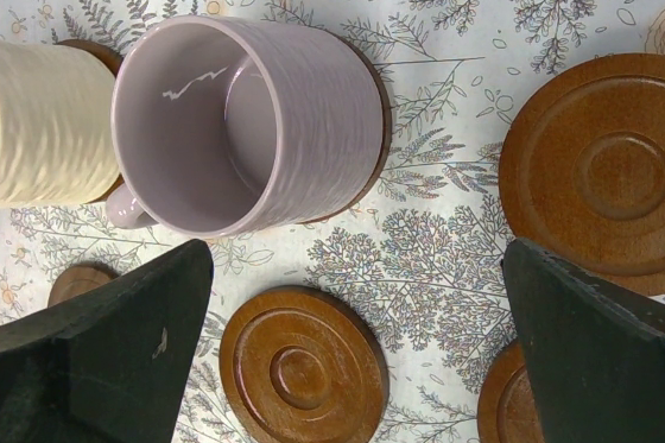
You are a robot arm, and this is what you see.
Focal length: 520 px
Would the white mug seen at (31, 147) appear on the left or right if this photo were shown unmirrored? left
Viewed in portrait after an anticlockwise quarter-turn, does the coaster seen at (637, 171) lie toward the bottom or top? top
